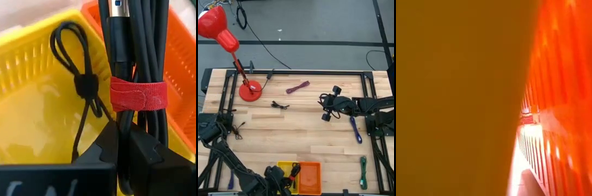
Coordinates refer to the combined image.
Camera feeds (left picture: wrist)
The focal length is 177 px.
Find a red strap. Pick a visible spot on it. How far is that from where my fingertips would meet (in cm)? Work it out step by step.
Where the fingertips would meet: at (122, 130), depth ~ 11.0 cm
Red strap: at (138, 95), depth ~ 8.7 cm
Ahead = object depth - fingertip depth = 8.7 - 11.0 = -2.3 cm
Right of the fingertips ~ 0.6 cm
Down from the fingertips ~ -2.1 cm
Total distance = sqrt(ahead**2 + right**2 + down**2) = sqrt((-2.3)**2 + 0.6**2 + (-2.1)**2) = 3.2 cm
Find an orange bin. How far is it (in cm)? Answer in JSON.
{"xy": [191, 71], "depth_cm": 21.9}
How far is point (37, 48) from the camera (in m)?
0.131
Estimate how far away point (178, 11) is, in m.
0.344
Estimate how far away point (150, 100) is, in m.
0.087
